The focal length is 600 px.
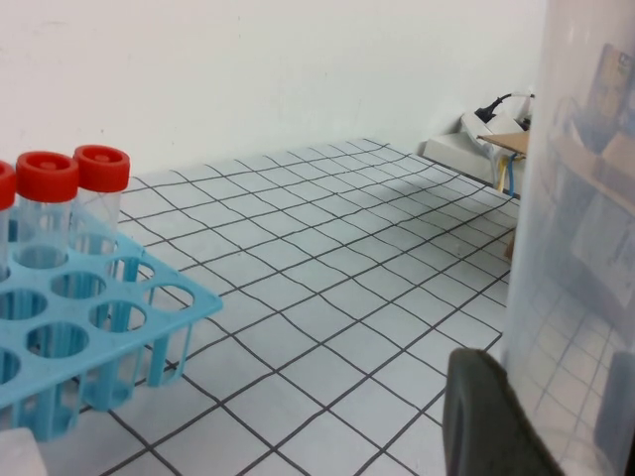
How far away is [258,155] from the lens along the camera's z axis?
72.8 cm

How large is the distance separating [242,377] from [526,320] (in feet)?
0.861

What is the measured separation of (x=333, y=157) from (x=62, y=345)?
59.1 cm

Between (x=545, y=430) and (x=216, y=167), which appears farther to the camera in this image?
(x=216, y=167)

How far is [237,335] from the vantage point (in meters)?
0.392

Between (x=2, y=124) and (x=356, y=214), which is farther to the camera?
(x=356, y=214)

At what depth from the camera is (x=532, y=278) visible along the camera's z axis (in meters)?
0.114

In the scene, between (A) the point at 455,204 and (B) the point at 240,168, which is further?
(A) the point at 455,204

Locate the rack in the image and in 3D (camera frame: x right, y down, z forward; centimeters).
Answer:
[150, 298], at (-8.9, 2.9, 31.9)

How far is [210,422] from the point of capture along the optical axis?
31.6cm

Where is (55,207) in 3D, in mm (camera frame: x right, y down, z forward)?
(-132, -18, 303)

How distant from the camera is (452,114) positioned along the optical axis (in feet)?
3.672

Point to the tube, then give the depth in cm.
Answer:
(585, 249), 10.9 cm

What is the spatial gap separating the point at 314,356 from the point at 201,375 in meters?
0.078

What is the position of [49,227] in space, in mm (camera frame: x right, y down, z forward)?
(-137, -8, 309)

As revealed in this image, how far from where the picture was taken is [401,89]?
0.918 m

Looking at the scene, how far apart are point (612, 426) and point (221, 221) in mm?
460

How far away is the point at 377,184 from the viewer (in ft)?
2.522

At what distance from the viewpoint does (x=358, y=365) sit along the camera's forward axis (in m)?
0.398
